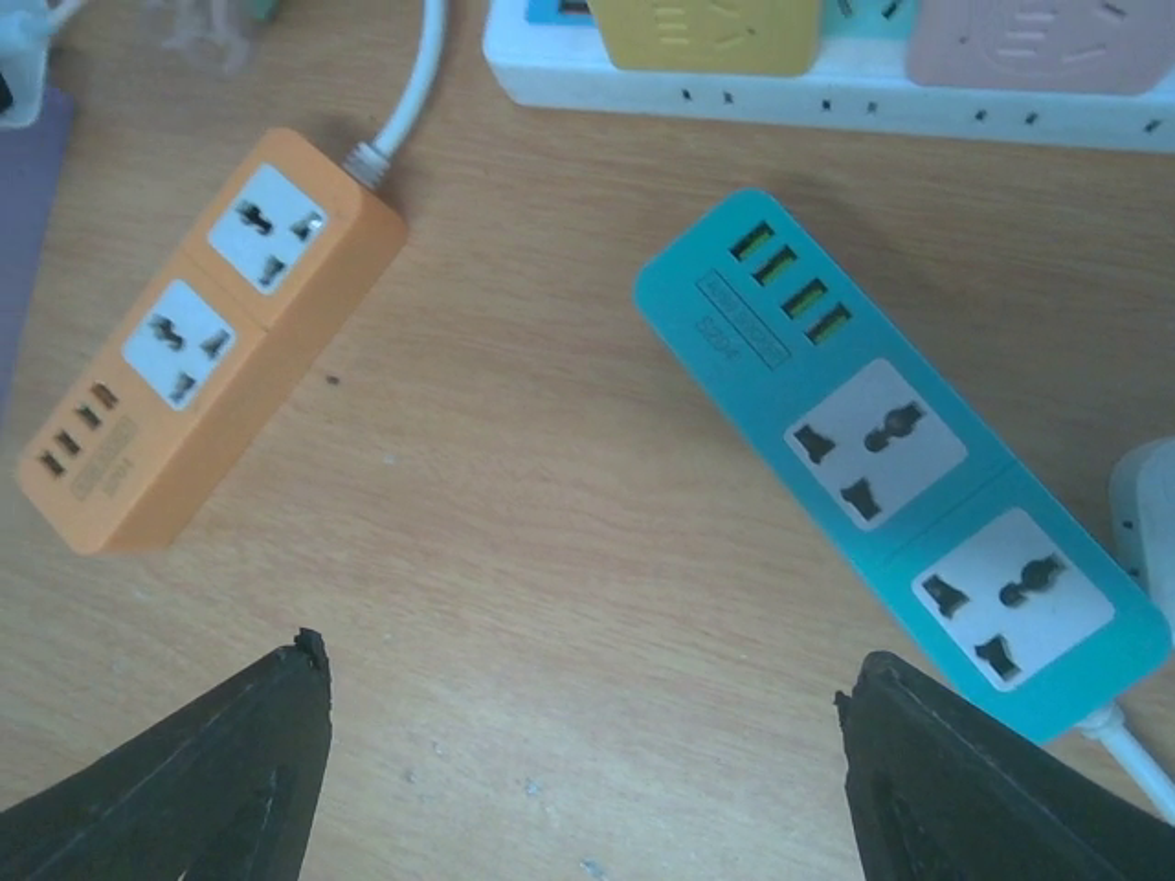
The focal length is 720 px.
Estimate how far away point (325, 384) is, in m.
0.26
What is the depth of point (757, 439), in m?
0.19
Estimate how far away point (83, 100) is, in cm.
30.2
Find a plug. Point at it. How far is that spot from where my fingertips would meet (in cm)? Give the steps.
Where the fingertips would meet: at (586, 691), depth ≈ 9.5 cm
Plug: at (287, 248), depth ≈ 23.5 cm
Ahead = object depth - fingertip depth = 23.5 - 9.5 = 14.0 cm
Right of the fingertips ≈ -9.7 cm
Down from the fingertips ≈ -9.5 cm
Straight-line distance = sqrt(ahead^2 + right^2 + down^2) = sqrt(14.0^2 + (-9.7)^2 + (-9.5)^2) = 19.5 cm
